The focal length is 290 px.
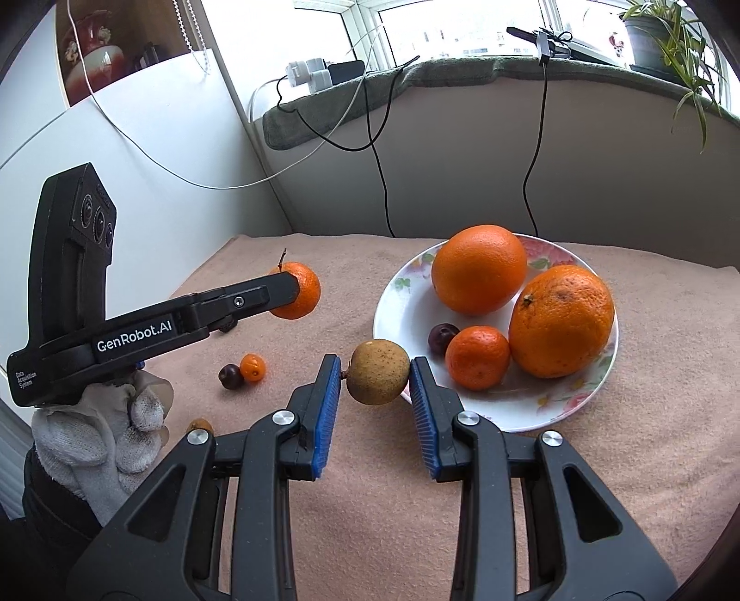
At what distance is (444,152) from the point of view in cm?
36.3

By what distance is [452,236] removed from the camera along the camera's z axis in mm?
456

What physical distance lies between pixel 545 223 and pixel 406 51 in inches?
39.41

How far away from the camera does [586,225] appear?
0.331m

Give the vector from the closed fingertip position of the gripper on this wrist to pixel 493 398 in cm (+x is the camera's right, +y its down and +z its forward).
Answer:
(7.3, 2.9, 2.5)

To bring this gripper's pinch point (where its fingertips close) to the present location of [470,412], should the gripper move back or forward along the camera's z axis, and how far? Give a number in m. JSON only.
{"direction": "back", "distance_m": 0.051}

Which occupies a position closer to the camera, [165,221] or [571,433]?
[571,433]

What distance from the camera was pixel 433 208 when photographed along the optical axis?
43.4cm

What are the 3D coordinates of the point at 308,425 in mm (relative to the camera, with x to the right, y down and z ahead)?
(-18, 38, 74)

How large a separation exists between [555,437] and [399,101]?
413mm

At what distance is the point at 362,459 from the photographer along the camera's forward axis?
6.41 inches

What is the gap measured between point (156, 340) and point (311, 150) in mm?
466

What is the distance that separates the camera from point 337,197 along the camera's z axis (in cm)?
50.7

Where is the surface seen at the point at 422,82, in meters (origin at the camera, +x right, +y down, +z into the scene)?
(0.067, -0.281, 0.301)

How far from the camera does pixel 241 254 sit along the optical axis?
43.3 centimetres

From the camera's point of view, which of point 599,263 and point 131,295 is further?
point 131,295

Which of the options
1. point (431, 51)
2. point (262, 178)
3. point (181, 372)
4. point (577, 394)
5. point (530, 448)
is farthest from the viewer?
point (431, 51)

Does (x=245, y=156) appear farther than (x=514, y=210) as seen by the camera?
Yes

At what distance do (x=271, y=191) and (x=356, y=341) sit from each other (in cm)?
47.0

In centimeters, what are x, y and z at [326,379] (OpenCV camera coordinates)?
(-1.6, 3.1, 9.7)

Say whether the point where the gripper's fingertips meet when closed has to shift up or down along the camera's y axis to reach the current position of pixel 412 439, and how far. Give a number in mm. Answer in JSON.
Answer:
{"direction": "down", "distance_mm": 59}

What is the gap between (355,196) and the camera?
1.595ft

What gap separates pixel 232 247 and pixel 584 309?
508 millimetres

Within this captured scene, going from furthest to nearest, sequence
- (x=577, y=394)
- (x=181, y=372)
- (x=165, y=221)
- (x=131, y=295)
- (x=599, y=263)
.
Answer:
(x=165, y=221)
(x=131, y=295)
(x=181, y=372)
(x=599, y=263)
(x=577, y=394)

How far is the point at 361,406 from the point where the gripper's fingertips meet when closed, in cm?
8.0

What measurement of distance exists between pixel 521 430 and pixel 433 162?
37.0 centimetres

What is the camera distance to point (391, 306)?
0.219 metres
